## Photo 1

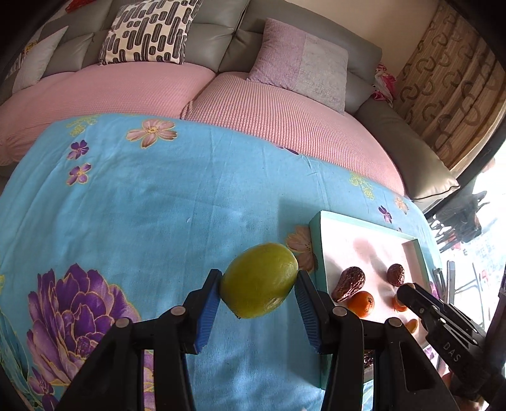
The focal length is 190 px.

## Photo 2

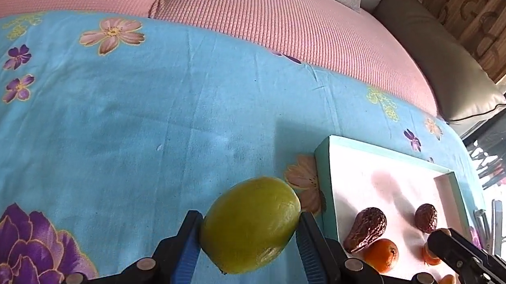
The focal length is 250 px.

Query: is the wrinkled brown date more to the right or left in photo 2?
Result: right
